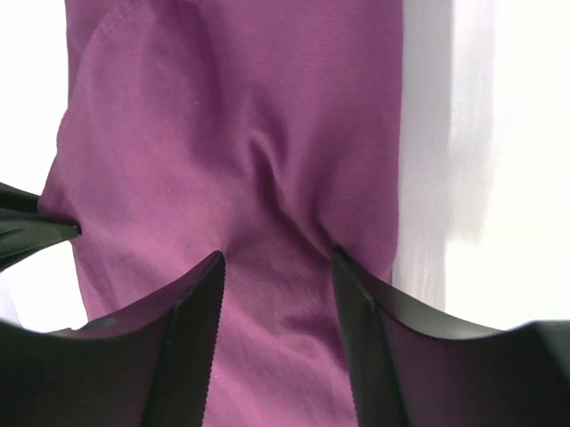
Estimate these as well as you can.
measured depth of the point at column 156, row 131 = 17 centimetres
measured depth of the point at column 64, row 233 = 25 centimetres
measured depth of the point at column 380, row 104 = 12 centimetres
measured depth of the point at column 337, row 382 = 16 centimetres
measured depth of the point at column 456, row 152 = 14 centimetres
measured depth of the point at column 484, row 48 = 13 centimetres
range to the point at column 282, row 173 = 14 centimetres
